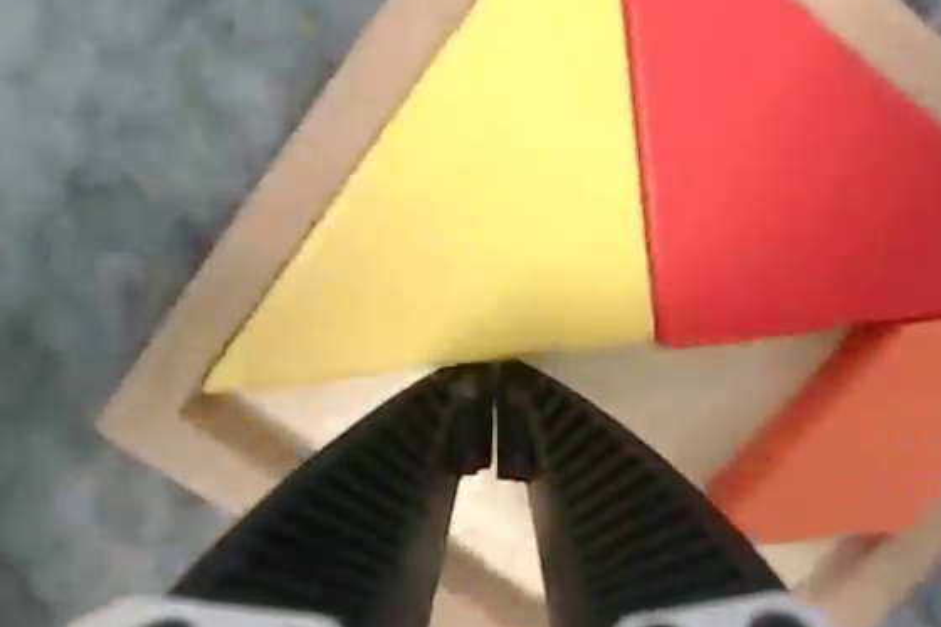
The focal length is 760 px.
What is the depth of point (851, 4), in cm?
10.7
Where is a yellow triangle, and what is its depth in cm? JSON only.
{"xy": [483, 237], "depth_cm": 11.3}
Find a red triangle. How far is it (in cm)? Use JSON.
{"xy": [812, 204], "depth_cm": 11.0}
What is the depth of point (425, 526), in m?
0.095
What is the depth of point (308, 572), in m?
0.081
